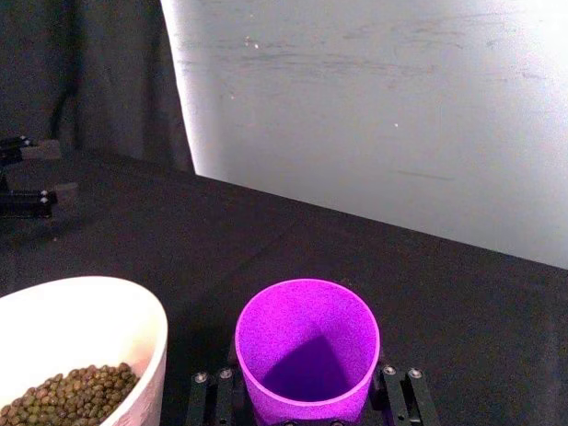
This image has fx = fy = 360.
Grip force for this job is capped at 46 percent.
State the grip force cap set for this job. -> The grip force is capped at 46 percent.
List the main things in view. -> Purple cup, white container of small greenish-brown beads or seeds, gripper parts, black cloth, grey panel
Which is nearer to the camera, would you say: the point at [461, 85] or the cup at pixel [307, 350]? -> cup at pixel [307, 350]
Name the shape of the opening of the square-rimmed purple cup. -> It's round, not square.
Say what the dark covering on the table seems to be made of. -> Black fabric
